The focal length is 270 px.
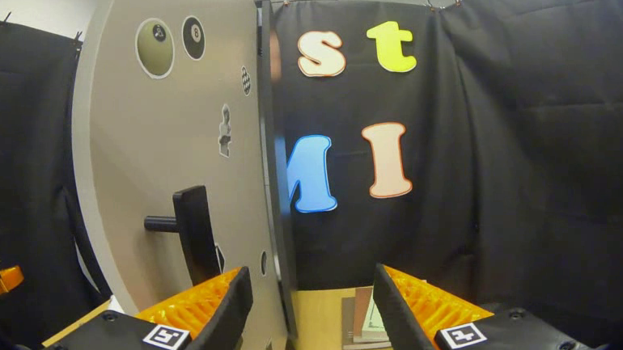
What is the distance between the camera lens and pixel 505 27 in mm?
599

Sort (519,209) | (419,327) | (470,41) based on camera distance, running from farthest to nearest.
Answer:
(470,41), (519,209), (419,327)

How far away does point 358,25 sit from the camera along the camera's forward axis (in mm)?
916

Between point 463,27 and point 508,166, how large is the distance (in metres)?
0.688

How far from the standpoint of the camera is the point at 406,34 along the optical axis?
93.8cm

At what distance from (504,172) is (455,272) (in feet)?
1.540

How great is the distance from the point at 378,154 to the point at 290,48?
56.8 cm

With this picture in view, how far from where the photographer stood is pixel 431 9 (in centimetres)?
91.3

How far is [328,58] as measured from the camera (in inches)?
35.49

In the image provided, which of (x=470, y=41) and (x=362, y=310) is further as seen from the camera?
(x=470, y=41)

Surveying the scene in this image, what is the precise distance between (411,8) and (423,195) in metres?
0.977

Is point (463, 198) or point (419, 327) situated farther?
point (463, 198)

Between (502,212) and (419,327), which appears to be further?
(502,212)

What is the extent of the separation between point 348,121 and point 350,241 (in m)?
0.500

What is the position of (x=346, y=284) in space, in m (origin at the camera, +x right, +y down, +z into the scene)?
(0.138, 0.489, 0.932)

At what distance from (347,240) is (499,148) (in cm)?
67.6

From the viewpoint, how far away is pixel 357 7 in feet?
2.991

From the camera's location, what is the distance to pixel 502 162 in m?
0.725

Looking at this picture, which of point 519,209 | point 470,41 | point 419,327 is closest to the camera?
point 419,327

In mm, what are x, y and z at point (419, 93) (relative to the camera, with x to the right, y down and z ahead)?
(437, -369, 932)

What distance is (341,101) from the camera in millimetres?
915

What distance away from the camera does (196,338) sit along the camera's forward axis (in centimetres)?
7.1

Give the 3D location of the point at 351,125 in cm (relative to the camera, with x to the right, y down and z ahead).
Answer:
(14.7, -20.3, 92.1)
